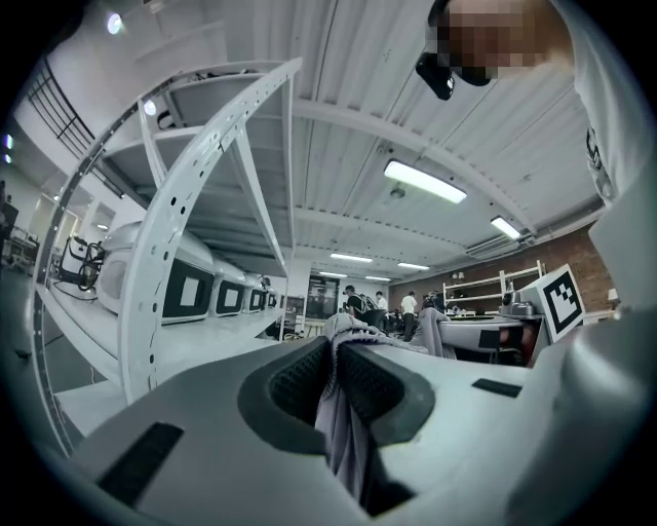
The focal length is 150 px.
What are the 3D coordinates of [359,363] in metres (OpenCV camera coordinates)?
(0.017, 0.059, 0.079)

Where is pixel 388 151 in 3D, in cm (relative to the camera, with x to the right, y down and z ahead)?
(70.0, -132.2, 157.8)

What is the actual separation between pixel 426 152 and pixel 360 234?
8.259ft

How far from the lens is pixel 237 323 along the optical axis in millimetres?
528

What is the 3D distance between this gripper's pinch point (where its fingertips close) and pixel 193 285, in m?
0.478

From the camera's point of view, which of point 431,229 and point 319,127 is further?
point 431,229

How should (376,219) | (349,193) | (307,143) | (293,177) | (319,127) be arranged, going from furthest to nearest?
(376,219) > (349,193) > (293,177) > (307,143) > (319,127)

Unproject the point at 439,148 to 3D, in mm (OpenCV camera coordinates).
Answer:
(1247, -1287, 1317)

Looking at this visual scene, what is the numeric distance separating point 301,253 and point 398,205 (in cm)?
324.1

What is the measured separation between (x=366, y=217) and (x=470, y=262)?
3.763 meters

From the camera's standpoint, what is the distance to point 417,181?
1.529 metres

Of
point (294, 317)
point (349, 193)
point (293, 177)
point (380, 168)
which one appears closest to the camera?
point (380, 168)

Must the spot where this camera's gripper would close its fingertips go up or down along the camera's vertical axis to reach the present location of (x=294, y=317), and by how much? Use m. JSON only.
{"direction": "down", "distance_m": 1.868}

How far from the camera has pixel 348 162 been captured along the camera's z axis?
6.057 ft

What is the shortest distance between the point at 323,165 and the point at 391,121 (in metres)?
1.026

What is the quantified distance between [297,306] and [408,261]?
12.794 ft

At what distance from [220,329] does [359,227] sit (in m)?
3.048

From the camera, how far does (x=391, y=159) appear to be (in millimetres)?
1370

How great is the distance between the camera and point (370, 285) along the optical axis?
4923 millimetres

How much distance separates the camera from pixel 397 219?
117.46 inches

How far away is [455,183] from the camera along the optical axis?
176.6 cm

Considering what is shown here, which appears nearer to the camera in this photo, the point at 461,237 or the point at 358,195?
the point at 358,195

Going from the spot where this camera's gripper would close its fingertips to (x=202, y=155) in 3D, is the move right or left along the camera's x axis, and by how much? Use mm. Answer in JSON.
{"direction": "left", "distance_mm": 182}

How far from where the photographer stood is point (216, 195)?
423mm

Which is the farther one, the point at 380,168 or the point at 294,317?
the point at 294,317

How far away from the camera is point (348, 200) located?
103.64 inches

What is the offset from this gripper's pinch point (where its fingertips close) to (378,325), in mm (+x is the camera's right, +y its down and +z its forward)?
(240, 279, 642)
